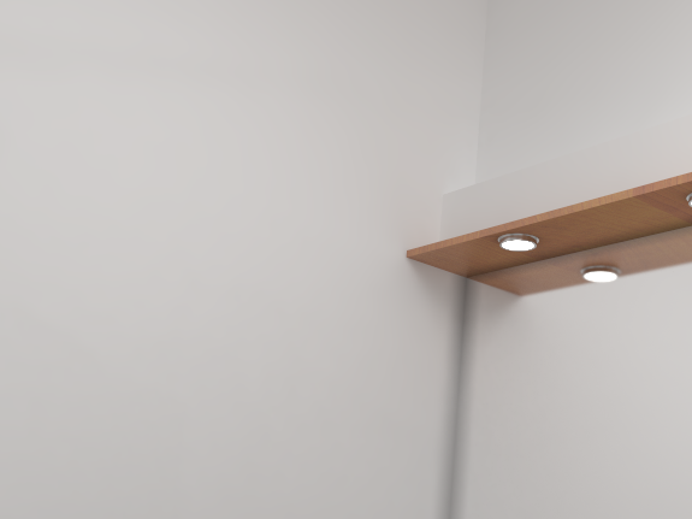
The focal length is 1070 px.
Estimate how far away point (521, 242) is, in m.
2.99
